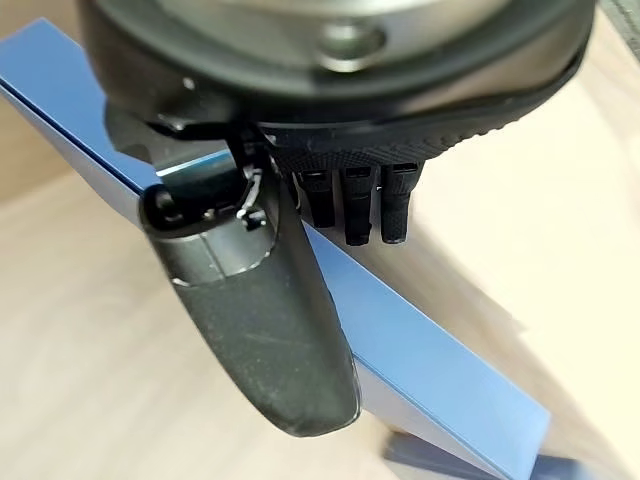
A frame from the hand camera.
> is the camera less than 35 cm away from point (577, 443)
(Y/N)
Y
> Estimate the distance from the camera to point (463, 134). Use cm. Reply in plain English.
Around 6.1 cm.
> What's the additional depth of point (410, 228) compared with point (460, 403) (cm)? Reply in plain English.
3.0 cm farther.
> Could you estimate how far point (341, 401) is from the camera (cm)? Reply in plain English.
7.9 cm or so.
> I wonder if point (163, 197) is further away from the camera than point (104, 151). (Y/N)
N
> Tell me the distance between point (577, 443) and point (460, 403). Use cm. Reply in plain English.
Roughly 17.2 cm in a straight line.
> What distance separates point (410, 228) from point (104, 151) (cm)? Reply in plain English.
roughly 13.5 cm
> Estimate the real-world distance between point (163, 197) and point (463, 134). Use cm. Reply in plain English.
6.1 cm or so.
